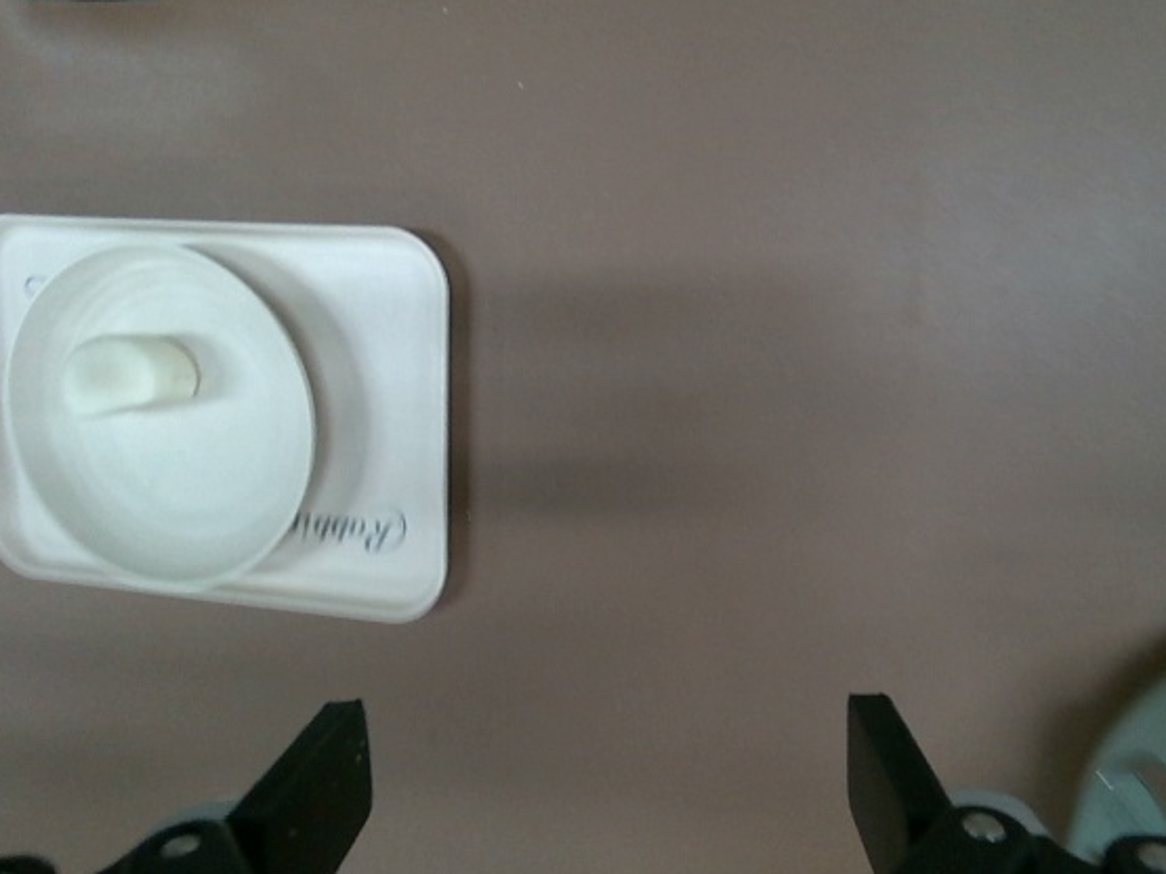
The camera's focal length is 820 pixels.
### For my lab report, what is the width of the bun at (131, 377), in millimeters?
40mm

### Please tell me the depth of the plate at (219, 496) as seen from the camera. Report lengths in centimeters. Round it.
49cm

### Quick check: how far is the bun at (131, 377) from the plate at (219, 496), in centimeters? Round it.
9cm

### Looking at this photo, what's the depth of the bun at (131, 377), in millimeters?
440mm

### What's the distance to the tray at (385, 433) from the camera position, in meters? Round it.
0.46m

